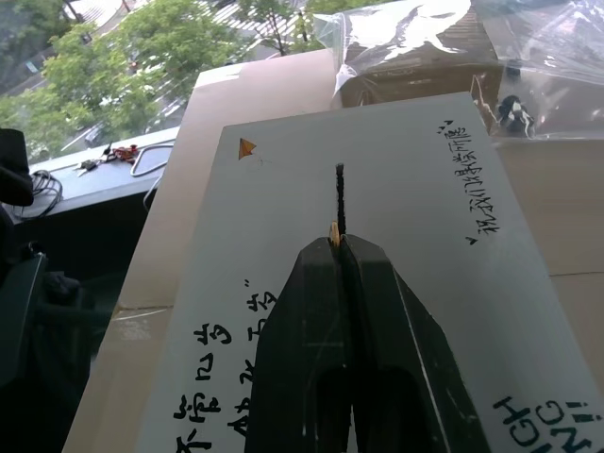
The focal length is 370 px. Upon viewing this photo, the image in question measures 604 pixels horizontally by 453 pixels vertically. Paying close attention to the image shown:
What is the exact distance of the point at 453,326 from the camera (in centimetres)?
10.3

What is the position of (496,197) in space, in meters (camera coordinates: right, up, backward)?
(0.066, 0.010, -0.126)

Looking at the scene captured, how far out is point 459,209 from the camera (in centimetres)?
12.6

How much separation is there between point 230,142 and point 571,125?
0.918 feet

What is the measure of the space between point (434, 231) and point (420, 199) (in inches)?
0.58

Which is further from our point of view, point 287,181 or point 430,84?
point 430,84

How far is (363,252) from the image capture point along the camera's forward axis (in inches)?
3.43

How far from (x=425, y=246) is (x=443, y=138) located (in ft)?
0.173

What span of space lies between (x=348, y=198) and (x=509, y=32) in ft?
0.892

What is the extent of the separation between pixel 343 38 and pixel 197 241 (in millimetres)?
284

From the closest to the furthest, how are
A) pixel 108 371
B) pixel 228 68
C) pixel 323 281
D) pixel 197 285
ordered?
pixel 323 281 < pixel 197 285 < pixel 108 371 < pixel 228 68

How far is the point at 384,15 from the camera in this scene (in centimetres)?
35.0

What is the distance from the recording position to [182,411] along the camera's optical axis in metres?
0.104

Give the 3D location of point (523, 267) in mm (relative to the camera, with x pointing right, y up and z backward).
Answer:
(65, -12, -109)

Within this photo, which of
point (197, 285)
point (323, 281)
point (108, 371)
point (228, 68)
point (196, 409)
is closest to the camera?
point (323, 281)

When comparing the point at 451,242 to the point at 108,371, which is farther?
the point at 108,371

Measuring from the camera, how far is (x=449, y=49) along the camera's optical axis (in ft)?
0.933

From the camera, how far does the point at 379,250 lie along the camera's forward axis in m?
0.093

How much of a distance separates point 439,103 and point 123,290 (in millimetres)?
265

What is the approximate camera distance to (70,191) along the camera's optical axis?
789 millimetres

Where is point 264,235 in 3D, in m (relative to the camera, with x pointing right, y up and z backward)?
(-0.014, -0.003, -0.137)

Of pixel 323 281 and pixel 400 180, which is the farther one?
pixel 400 180

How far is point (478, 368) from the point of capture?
0.095 m
